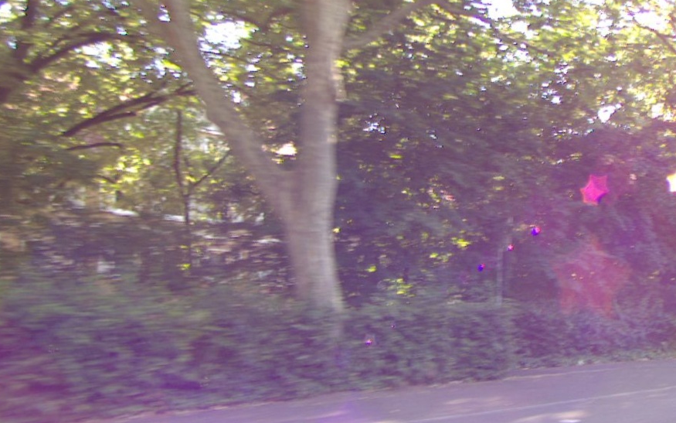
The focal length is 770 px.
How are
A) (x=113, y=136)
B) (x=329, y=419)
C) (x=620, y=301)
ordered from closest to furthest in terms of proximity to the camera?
(x=329, y=419) < (x=620, y=301) < (x=113, y=136)

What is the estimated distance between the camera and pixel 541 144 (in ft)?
63.4

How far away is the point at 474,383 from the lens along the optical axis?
11524 mm

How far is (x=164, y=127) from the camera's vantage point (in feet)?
87.2

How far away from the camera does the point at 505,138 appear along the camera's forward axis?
1647 centimetres

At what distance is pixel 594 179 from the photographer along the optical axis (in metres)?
17.7

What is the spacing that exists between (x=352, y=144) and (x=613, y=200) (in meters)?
6.37

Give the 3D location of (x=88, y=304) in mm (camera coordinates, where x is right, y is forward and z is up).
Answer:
(-2824, 9013, -1029)

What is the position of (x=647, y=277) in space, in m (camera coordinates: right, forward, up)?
(7.89, 18.81, -1.56)

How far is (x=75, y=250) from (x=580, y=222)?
10950 mm

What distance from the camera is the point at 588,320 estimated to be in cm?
1730

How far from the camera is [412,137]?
1632cm

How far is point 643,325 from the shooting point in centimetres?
1811

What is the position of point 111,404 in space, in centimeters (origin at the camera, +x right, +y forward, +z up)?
(-254, 879, -210)

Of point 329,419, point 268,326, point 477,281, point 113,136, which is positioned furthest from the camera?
point 113,136

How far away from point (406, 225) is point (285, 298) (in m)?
4.63

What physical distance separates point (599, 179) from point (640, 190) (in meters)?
1.89

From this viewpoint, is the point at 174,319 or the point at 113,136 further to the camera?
the point at 113,136

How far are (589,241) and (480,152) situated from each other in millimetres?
3498

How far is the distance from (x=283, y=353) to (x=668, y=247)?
39.5ft

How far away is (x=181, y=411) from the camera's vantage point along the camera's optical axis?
29.5 ft

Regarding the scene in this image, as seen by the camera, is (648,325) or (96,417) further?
(648,325)

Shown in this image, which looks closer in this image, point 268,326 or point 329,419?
point 329,419
